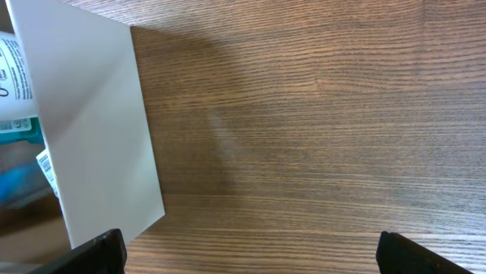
Q: Lateral offset direction of the white tube relative to the TCP: left or right?
A: Left.
Q: In the wrist camera image, does the gripper need to move up or down to point straight at the white tube?
A: Up.
Q: From the tips of the fingers, how far forward along the approach axis is the white tube? A rough figure will do. Write numbers in words.
A: Three inches.
